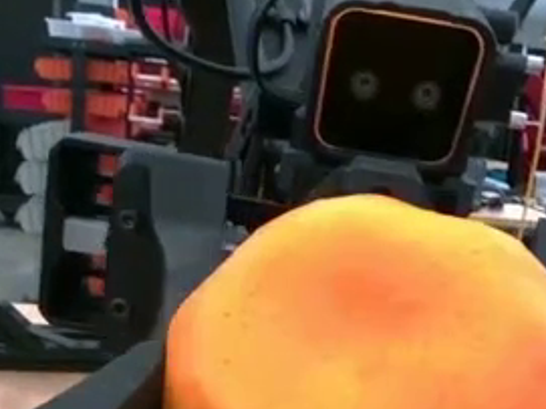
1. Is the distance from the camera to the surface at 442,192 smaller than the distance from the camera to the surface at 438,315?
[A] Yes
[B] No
[B]
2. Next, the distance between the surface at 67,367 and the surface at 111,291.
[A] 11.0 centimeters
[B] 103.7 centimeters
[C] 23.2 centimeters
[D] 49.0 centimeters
[D]
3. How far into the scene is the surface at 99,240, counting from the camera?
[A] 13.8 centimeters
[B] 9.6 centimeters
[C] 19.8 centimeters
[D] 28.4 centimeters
[C]
